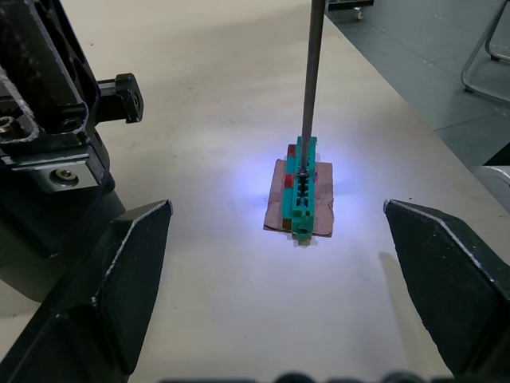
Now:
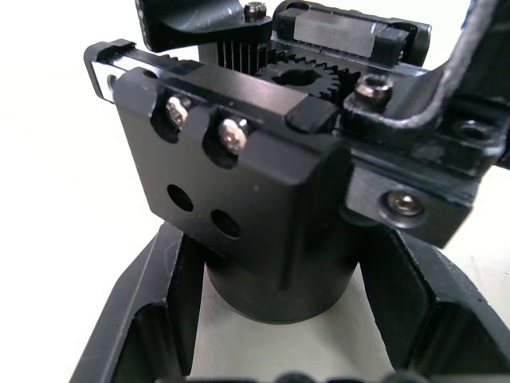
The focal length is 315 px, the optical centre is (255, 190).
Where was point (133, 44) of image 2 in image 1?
out of view
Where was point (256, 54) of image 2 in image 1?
out of view
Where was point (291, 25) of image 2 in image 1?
out of view
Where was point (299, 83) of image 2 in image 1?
out of view
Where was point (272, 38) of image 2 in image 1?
out of view
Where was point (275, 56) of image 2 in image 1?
out of view
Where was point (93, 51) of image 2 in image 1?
out of view
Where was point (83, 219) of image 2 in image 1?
out of view
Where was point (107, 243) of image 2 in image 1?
out of view
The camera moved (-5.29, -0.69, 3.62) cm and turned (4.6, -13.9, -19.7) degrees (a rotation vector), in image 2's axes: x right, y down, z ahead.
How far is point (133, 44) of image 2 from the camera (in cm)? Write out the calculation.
Same point in image 1: out of view, so can't triangulate
Depth by eye ≈ 6.2 cm
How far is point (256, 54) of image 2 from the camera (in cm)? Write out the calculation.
Same point in image 1: out of view, so can't triangulate
Depth by eye ≈ 6.6 cm
